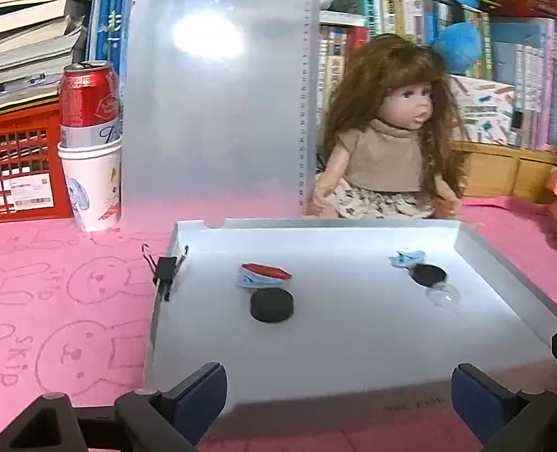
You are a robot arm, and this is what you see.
Query: Please report the distance between the lens and the pink cloth seen at (3,306). Report lengths in centimetres. A rough figure will do. Digits only.
Result: 31
Query: How far into the scene is the shallow tray seen at (508,278), counting from the camera? Report lengths in centimetres. A rough figure will do. Digits only.
Result: 35
Query: For this image, determine the depth of the point at (402,264). Report lengths in centimetres. A rough figure will do. Digits only.
Result: 39
Query: I wonder if the point at (11,226) is further away from the camera than the point at (400,256).
Result: yes
Query: Which one's nearer, the point at (378,391) or the point at (20,82)?
Result: point at (378,391)
Query: Of the point at (208,204) and the point at (130,343), which lies nearer to the camera?
Result: point at (130,343)
